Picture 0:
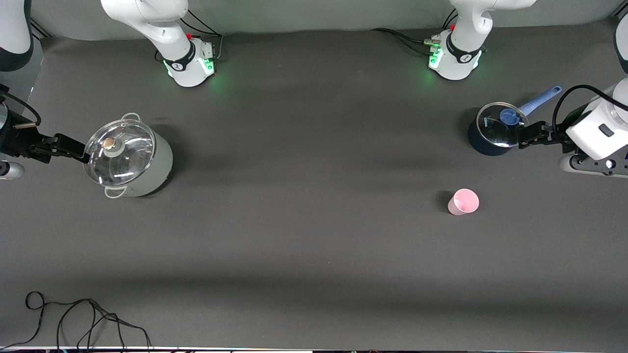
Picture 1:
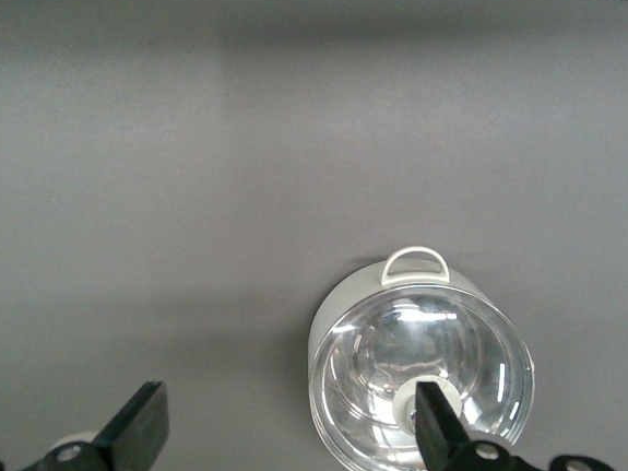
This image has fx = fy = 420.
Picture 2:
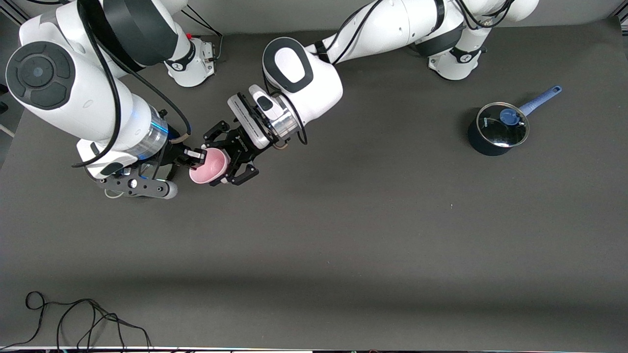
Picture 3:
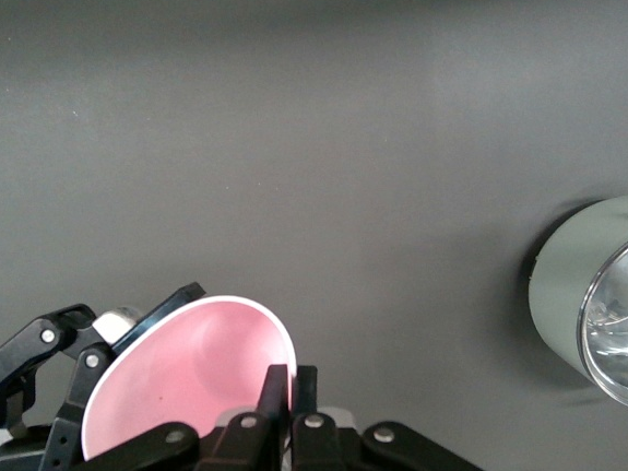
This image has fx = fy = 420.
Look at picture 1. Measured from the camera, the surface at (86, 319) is 58 cm away.
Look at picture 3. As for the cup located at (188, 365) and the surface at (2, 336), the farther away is the surface at (2, 336).
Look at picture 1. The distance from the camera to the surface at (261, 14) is 52 cm.
